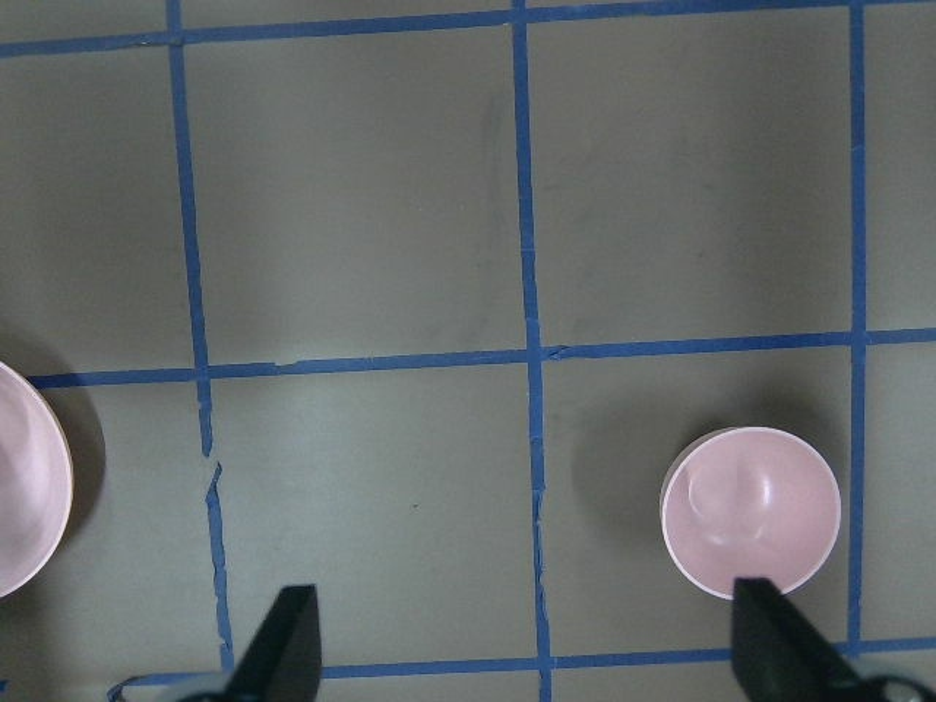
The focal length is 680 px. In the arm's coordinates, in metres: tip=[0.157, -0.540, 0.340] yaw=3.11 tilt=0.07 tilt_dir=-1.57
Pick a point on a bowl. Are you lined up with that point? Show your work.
Bowl: at (750, 511)
Where the gripper would land: (493, 415)
Offset right in the picture ≈ 0.187 m
Offset up in the picture ≈ -0.074 m
Picture right, in the arm's axes = (cos(yaw), sin(yaw)) = (cos(3.11), sin(3.11)) = (-1.000, 0.032)
Picture up, in the arm's axes = (-sin(yaw), cos(yaw)) = (-0.032, -1.000)
Move = offset right * picture right + offset up * picture up = 0.187 * (-1.000, 0.032) + (-0.074) * (-0.032, -1.000) = (-0.185, 0.080) m
Target = tip + move = (0.157, -0.540) + (-0.185, 0.080) = (-0.028, -0.460) m
Distance to move = sqrt((-0.185)^2 + 0.080^2) = 0.202 m
Lined up (within 0.02 m)? 0.202 >= 0.02, so no
